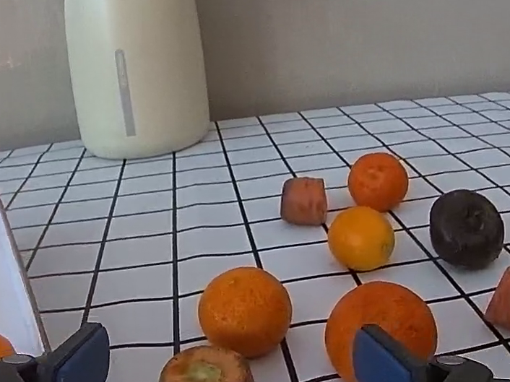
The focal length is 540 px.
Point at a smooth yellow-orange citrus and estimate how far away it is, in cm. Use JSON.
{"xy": [360, 237], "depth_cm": 26.9}
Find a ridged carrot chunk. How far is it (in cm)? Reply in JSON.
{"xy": [305, 201], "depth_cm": 32.7}
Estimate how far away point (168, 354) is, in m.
0.231
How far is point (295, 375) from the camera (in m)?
0.211
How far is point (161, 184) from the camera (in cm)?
43.7
